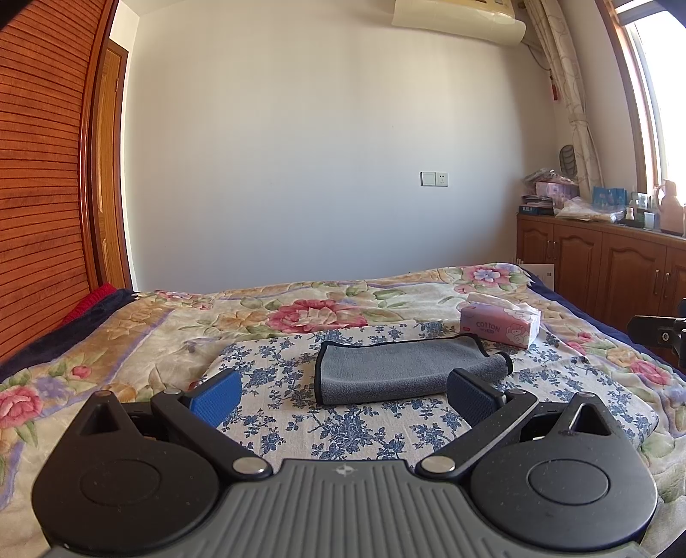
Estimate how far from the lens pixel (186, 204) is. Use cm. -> ~170cm
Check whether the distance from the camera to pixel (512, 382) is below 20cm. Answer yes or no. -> no
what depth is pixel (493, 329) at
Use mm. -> ~587mm
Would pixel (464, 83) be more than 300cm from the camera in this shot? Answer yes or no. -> no
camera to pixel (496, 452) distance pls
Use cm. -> ~6cm
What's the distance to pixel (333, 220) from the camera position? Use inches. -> ~71in
